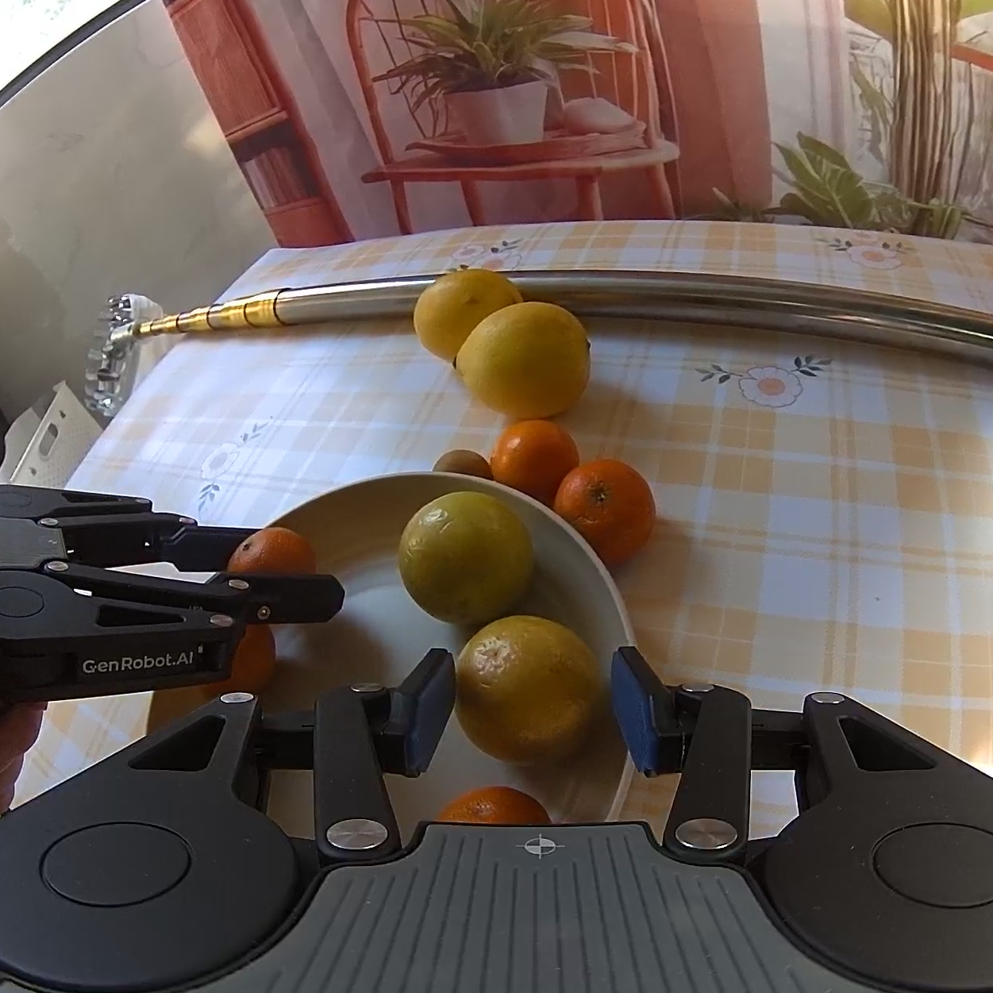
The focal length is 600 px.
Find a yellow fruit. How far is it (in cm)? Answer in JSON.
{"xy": [525, 690], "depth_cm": 13.7}
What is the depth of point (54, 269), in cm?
90.2
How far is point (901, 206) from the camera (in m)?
0.502
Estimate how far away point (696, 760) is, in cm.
7.3
